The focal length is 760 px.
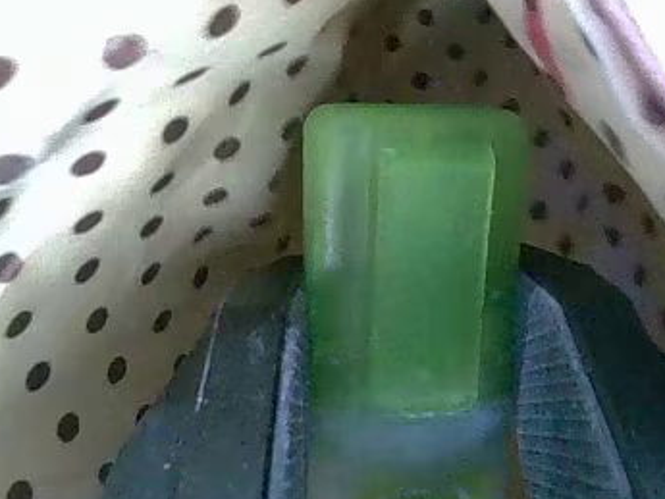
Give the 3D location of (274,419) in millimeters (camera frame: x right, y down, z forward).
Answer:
(-5, 15, 68)

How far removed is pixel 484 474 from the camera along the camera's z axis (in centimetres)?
9.3

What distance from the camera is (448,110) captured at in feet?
0.267

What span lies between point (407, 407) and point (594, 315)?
0.024 metres

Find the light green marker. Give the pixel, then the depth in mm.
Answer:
(403, 328), 86 mm

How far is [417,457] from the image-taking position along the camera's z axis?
0.091 meters

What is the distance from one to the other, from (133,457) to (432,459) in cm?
3.9

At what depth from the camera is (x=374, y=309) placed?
86mm

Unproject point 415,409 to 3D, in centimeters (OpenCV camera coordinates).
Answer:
(1.0, 1.8, 8.9)

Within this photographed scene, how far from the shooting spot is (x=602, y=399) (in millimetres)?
66

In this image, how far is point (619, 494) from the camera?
0.199ft

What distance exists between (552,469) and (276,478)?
0.030 metres

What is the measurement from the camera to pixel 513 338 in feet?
0.288

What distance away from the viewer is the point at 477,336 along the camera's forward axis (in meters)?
0.087
